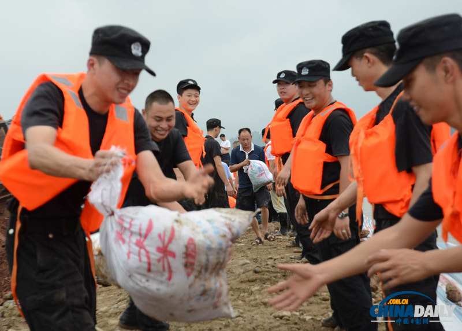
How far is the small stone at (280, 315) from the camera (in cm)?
418.4
